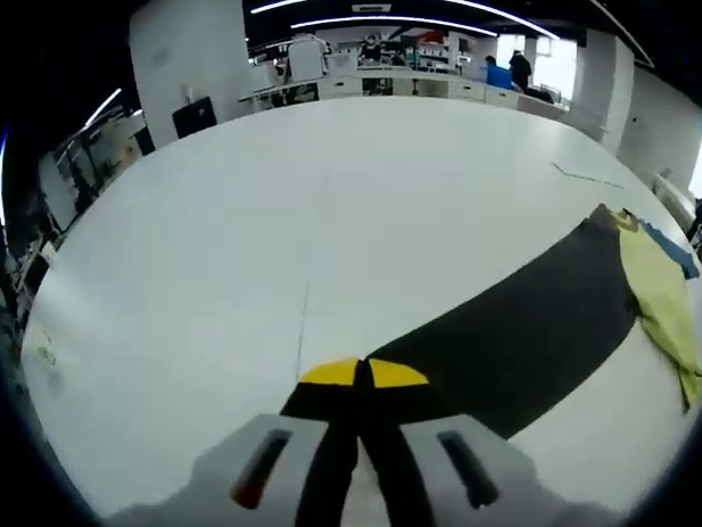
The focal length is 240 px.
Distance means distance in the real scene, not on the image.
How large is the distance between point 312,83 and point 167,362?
2.105 m

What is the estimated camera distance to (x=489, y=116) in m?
0.529

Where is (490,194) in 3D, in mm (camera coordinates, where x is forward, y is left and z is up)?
(249, -171, 85)

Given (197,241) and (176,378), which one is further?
(197,241)

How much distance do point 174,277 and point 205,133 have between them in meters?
0.782

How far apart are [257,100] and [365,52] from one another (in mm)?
3331

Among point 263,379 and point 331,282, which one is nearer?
point 263,379

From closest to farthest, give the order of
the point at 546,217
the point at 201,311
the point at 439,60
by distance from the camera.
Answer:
the point at 201,311 < the point at 546,217 < the point at 439,60

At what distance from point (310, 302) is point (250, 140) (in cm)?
48.2

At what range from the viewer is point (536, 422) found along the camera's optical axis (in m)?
0.090

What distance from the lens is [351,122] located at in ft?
1.544

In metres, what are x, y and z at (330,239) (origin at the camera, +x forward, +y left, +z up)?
(0.216, 0.019, 0.022)

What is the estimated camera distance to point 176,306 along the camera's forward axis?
179mm

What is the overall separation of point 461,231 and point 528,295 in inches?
3.48

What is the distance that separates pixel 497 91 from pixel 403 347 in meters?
2.501

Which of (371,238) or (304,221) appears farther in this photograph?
(304,221)

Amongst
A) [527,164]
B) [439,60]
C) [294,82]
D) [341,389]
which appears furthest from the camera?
[439,60]

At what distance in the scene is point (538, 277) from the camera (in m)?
0.161

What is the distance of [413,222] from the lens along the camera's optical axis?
0.223m

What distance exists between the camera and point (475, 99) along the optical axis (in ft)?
5.201

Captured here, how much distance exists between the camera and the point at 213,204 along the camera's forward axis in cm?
29.1

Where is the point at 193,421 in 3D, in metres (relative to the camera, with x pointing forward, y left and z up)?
(0.112, 0.111, -0.110)

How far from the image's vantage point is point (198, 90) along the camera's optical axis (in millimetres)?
1335
